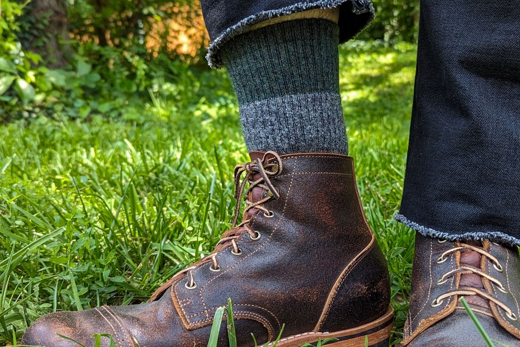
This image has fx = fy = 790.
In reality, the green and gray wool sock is 3.2 inches wide.
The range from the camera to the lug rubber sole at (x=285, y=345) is 24.1 inches.
